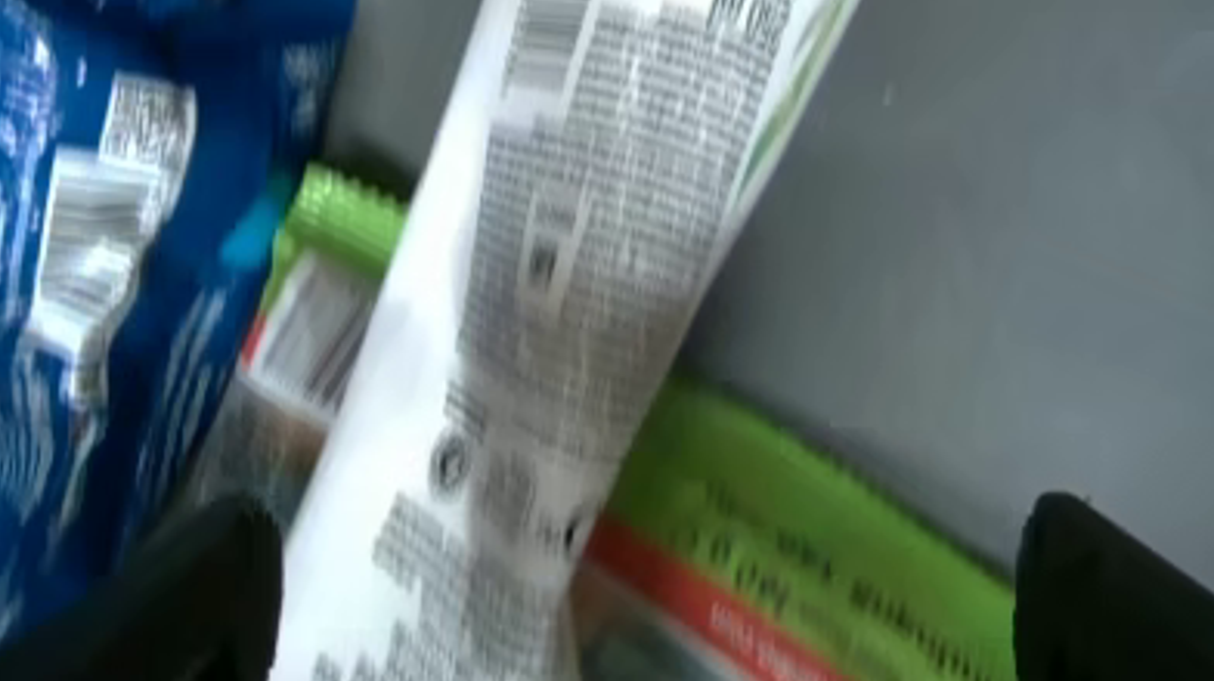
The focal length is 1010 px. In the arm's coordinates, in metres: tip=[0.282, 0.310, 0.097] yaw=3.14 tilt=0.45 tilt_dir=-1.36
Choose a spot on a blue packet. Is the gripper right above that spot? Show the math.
Blue packet: at (140, 82)
Spot straight below the gripper: (675, 400)
Gap right in the image ≈ -0.073 m
Gap up in the image ≈ 0.048 m
Image right, in the arm's axes = (cos(yaw), sin(yaw)) = (cos(3.14), sin(3.14)) = (-1.000, 0.002)
Image up, in the arm's axes = (-sin(yaw), cos(yaw)) = (-0.002, -1.000)
Move = gap right × image right + gap up × image up = -0.073 × (-1.000, 0.002) + 0.048 × (-0.002, -1.000) = (0.073, -0.048) m
Goal = tip + move = (0.282, 0.310) + (0.073, -0.048) = (0.355, 0.262) m
Length of the move = √(0.073² + (-0.048)²) = 0.087 m
Lined up (within 0.02 m)? 0.087 ≥ 0.02, so no
